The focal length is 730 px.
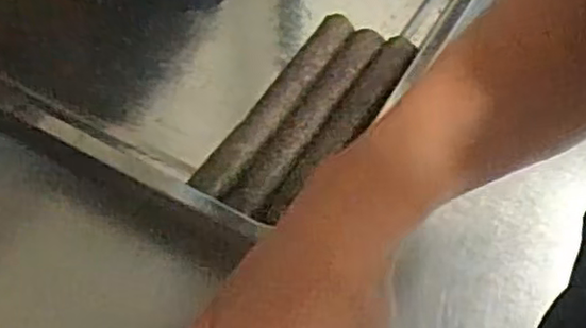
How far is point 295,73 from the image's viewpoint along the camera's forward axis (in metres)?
0.57

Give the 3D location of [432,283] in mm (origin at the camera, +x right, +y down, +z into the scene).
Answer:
(96, 83, 497)

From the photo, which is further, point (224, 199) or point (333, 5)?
point (333, 5)

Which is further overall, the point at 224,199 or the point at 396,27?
the point at 396,27

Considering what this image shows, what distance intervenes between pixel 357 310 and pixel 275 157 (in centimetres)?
19.9

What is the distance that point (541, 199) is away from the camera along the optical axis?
524mm

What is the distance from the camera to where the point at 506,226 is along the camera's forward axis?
1.698 ft

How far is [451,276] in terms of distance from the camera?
0.50 m

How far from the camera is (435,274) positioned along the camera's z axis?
50.1 centimetres

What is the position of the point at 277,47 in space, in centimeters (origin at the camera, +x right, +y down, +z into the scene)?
(-1.3, -9.9, 62.4)

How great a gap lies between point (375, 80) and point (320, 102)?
0.154 ft

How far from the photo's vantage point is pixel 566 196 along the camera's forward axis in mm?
522

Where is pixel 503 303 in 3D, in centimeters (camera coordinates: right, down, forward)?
(14.3, 9.5, 48.5)

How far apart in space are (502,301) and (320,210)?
198 millimetres

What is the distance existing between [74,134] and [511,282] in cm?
31.4

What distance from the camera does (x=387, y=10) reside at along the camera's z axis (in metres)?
0.64

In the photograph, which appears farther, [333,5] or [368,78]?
[333,5]

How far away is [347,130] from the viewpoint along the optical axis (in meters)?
0.54

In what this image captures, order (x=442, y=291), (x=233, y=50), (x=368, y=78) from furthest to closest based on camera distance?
1. (x=233, y=50)
2. (x=368, y=78)
3. (x=442, y=291)

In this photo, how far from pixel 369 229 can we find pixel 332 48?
0.865ft

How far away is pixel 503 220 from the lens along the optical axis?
1.707 feet

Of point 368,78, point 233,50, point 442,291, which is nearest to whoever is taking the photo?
point 442,291
